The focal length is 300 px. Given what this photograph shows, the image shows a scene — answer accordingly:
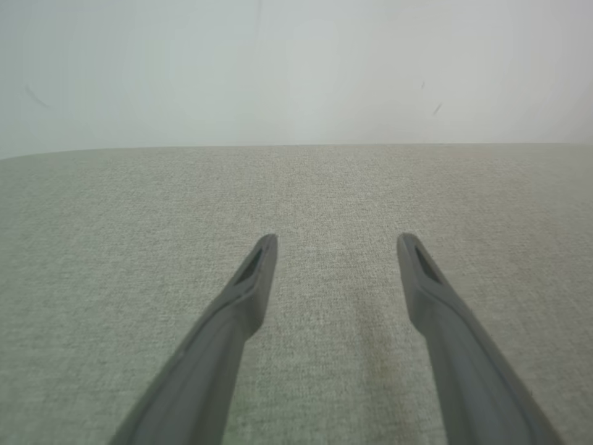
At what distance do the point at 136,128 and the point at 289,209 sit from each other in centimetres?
38.5

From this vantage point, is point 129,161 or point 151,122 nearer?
point 129,161

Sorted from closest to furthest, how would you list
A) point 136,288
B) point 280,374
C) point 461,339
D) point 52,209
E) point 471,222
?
point 461,339, point 280,374, point 136,288, point 471,222, point 52,209

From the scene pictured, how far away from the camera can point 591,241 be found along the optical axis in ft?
0.544

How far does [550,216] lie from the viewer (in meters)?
0.188

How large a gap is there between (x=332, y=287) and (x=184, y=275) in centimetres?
7.8

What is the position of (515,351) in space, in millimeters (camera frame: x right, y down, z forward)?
(96, 57, 115)

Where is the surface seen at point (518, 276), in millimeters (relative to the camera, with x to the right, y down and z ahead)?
(122, 30, 147)

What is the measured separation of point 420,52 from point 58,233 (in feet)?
1.576

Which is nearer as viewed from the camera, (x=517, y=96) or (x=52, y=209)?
(x=52, y=209)

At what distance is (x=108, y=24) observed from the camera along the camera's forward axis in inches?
15.98

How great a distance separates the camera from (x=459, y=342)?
63 millimetres

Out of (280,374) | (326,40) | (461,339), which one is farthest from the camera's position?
(326,40)

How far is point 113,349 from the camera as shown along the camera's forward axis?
0.427 feet

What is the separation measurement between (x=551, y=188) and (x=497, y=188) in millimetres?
52

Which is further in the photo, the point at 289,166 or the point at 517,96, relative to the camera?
the point at 517,96

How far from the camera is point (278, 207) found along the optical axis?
209mm

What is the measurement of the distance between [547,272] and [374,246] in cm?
10.0

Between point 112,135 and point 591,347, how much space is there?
1.928 feet

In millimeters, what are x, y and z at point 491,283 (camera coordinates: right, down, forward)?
(104, 32, 145)

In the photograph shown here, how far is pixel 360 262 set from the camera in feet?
0.527

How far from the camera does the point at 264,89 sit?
0.454 metres

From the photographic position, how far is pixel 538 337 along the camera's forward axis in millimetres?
119
